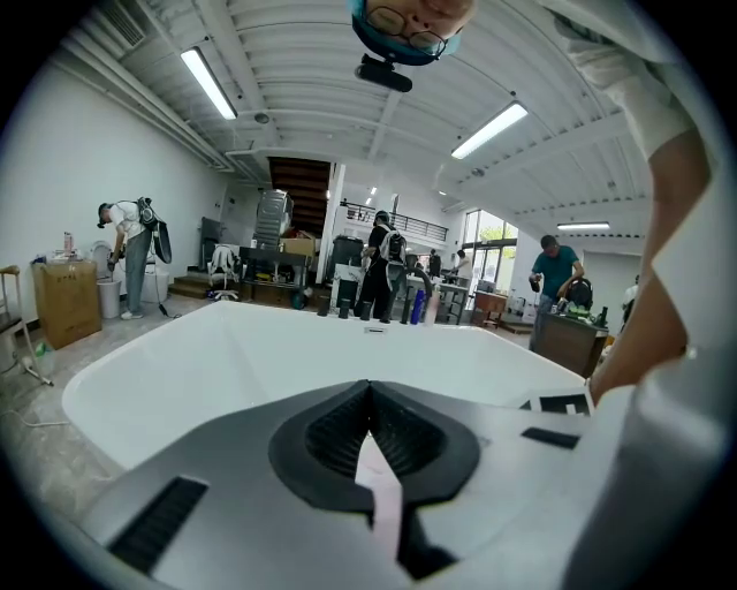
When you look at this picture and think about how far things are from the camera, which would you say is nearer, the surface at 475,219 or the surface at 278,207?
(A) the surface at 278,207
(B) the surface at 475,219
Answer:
(A) the surface at 278,207
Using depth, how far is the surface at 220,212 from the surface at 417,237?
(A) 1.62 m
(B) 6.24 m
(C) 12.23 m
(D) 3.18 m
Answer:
(B) 6.24 m
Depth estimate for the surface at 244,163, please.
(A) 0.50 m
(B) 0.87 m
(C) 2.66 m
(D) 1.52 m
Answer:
(C) 2.66 m
